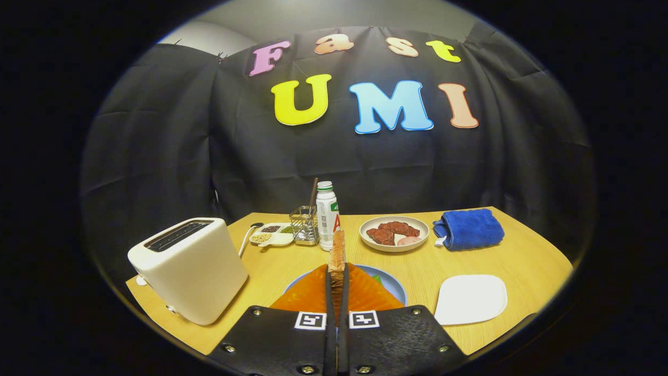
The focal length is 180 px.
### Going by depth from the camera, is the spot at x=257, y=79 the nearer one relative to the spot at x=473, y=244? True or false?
false

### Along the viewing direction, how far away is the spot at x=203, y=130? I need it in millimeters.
800

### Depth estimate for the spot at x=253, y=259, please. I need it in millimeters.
415

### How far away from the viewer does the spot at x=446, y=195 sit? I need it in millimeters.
695

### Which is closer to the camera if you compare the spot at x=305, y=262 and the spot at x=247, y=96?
spot at x=305, y=262

